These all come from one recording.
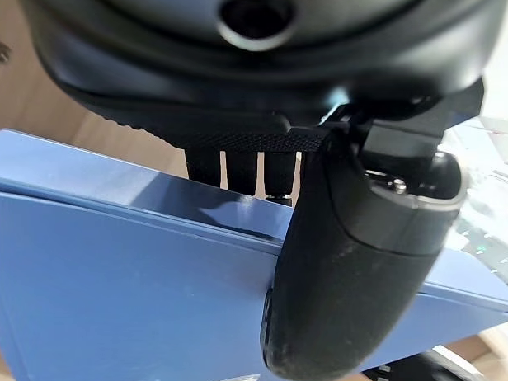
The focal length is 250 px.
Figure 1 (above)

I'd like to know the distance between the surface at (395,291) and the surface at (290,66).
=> About 6.4 cm
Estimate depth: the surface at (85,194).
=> About 8.2 cm
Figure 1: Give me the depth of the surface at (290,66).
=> About 4.9 cm
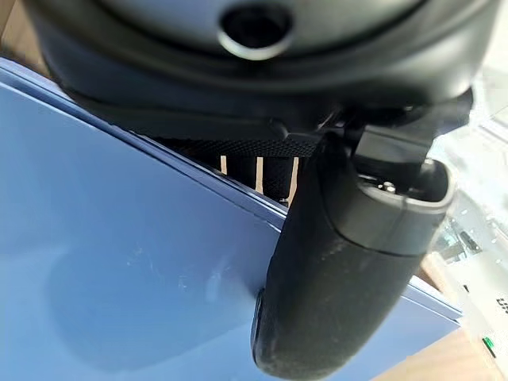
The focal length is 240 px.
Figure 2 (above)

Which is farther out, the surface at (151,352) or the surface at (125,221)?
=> The surface at (151,352)
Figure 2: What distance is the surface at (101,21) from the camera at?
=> About 4.1 cm
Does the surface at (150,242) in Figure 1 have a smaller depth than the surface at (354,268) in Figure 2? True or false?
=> False
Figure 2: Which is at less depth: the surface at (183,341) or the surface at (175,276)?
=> The surface at (175,276)
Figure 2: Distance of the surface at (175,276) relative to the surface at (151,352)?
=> About 6.0 cm
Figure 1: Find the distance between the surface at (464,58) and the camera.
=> About 4.6 cm
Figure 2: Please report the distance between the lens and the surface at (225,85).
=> About 4.8 cm
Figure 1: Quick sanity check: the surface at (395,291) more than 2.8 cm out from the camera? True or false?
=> True
